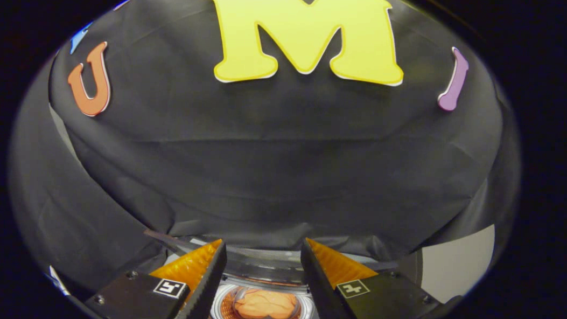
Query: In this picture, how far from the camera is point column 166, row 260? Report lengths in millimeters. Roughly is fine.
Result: 826mm
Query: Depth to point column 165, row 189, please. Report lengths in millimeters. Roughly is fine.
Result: 628mm
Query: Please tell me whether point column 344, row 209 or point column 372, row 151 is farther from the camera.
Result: Point column 344, row 209
